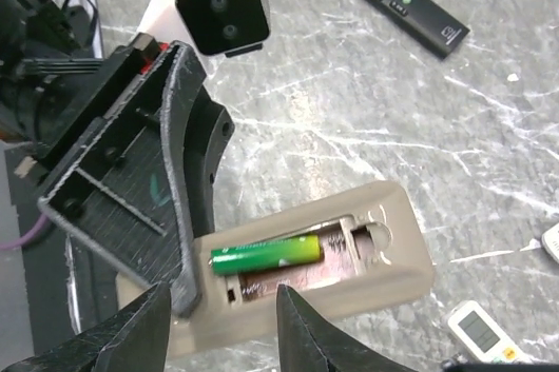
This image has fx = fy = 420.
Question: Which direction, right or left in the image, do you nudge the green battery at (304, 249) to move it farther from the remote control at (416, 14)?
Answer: Left

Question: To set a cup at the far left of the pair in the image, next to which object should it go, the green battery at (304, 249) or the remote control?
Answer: The green battery

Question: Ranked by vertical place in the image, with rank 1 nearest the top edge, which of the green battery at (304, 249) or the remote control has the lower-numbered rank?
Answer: The remote control

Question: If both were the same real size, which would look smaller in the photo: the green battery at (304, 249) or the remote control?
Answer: The remote control

